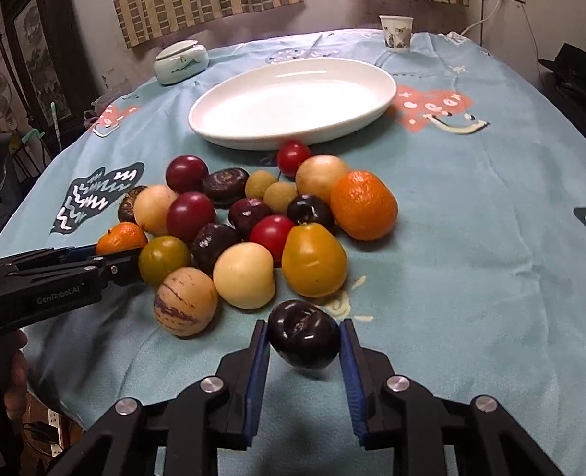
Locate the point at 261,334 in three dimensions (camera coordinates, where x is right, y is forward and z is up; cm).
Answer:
(-1.2, 10.6, -3.6)

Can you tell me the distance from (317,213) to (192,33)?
4.709 feet

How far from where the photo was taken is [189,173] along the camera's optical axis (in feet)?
0.812

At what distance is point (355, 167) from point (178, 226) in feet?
0.520

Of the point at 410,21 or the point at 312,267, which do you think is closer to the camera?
the point at 312,267

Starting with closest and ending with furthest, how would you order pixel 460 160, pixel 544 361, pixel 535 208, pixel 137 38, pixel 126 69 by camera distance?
1. pixel 544 361
2. pixel 535 208
3. pixel 460 160
4. pixel 137 38
5. pixel 126 69

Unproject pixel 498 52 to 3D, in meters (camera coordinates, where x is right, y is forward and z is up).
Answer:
(0.876, 0.854, 0.833)

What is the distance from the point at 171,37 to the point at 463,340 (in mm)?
1624

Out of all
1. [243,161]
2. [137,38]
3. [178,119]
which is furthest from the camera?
[137,38]

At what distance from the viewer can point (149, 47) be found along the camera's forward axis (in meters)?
1.177

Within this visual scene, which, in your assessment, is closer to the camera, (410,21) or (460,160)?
(460,160)

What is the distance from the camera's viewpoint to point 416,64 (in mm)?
437

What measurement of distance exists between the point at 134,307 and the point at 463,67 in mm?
590

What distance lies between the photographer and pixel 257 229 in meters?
0.191

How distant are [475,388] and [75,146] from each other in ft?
2.310

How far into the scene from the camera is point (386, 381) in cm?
7.3

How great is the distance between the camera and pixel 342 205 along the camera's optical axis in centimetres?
18.2

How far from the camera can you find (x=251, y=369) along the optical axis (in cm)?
8.4

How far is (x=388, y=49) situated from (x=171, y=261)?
603 millimetres

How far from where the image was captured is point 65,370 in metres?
0.154

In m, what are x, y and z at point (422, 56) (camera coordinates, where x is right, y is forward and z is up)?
(0.252, 0.467, 0.369)

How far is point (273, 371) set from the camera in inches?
5.71

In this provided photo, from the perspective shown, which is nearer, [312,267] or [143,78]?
[312,267]
